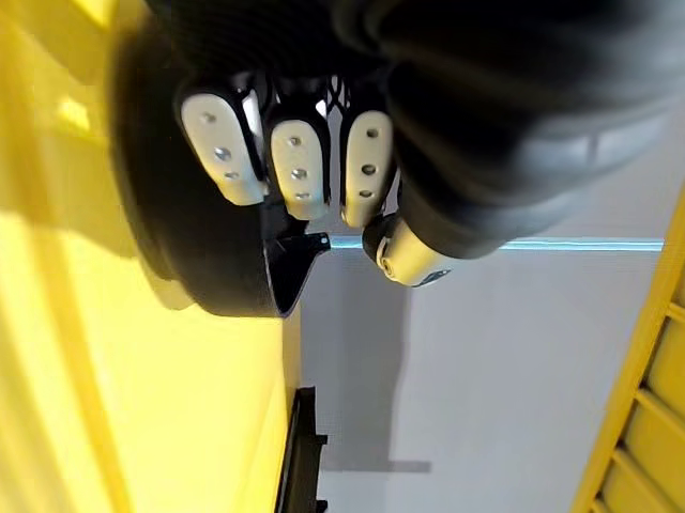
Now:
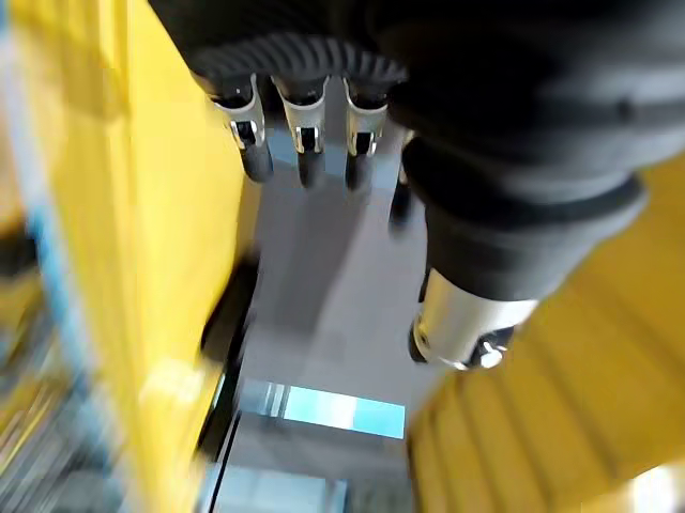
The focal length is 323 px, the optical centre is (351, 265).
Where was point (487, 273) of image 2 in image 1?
on the gripper
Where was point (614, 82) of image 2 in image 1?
moved
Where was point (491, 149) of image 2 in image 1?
on the gripper
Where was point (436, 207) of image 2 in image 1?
on the gripper
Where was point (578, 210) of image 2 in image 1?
on the gripper
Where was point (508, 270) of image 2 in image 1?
on the gripper
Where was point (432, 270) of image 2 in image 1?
on the gripper
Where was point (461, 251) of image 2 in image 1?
on the gripper
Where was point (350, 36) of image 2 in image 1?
on the gripper
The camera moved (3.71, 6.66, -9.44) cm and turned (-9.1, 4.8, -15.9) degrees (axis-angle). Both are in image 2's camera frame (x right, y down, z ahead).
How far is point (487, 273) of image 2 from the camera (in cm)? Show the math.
In image 1: it moves with the camera, so can't triangulate
Depth by eye ~ 7.1 cm
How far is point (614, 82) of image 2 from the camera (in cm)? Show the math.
In image 1: it moved, so can't triangulate
Depth by eye ~ 4.1 cm
